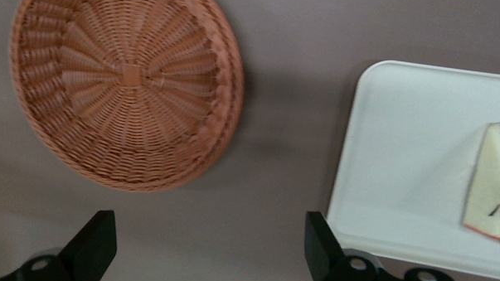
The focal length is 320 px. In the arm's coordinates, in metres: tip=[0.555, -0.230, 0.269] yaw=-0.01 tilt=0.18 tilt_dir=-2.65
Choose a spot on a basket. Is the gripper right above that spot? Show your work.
Basket: at (127, 66)
Spot straight below the gripper: (257, 101)
Gap right in the image ≈ -0.168 m
Gap up in the image ≈ 0.046 m
Image right, in the arm's axes = (cos(yaw), sin(yaw)) = (cos(-0.01), sin(-0.01)) = (1.000, -0.010)
Image up, in the arm's axes = (-sin(yaw), cos(yaw)) = (0.010, 1.000)
Move = gap right × image right + gap up × image up = -0.168 × (1.000, -0.010) + 0.046 × (0.010, 1.000) = (-0.168, 0.048) m
Goal = tip + move = (0.555, -0.230) + (-0.168, 0.048) = (0.387, -0.182) m
Length of the move = √((-0.168)² + 0.048²) = 0.175 m
Lined up (within 0.02 m)? 0.175 ≥ 0.02, so no
